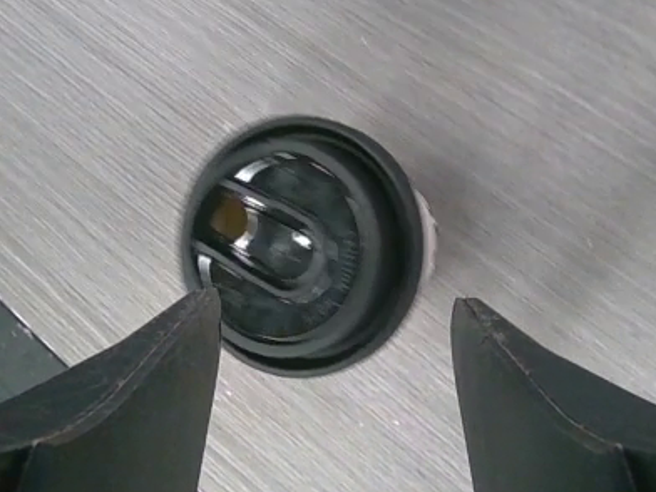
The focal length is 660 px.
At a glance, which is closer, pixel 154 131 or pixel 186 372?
pixel 186 372

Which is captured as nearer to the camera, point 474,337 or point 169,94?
point 474,337

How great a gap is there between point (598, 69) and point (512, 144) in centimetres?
4.9

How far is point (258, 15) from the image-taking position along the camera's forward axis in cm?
34.2

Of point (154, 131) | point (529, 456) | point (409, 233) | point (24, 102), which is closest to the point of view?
point (529, 456)

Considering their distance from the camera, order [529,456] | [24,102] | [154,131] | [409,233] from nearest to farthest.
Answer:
[529,456] → [409,233] → [154,131] → [24,102]

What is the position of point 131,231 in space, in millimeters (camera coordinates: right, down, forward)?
(-111, -8, 374)

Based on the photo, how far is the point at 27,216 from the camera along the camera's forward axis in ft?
1.310

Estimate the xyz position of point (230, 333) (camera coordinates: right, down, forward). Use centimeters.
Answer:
(-3.2, 2.9, 22.0)

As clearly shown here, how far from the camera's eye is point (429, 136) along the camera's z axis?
31.5 centimetres

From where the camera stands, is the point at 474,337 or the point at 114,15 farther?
the point at 114,15

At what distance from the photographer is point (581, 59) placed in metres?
0.290

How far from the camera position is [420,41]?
1.030ft

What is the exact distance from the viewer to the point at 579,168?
0.292m

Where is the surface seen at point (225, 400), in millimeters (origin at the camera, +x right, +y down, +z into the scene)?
(-56, 84, 359)

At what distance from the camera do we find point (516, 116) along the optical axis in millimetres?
301

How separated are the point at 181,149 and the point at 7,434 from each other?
0.988ft

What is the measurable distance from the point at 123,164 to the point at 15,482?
336 millimetres

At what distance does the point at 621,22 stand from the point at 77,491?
0.958ft

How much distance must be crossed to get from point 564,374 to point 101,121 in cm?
34.0

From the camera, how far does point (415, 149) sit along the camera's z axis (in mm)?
317

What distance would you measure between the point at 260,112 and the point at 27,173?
158mm

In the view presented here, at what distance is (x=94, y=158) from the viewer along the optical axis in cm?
38.1
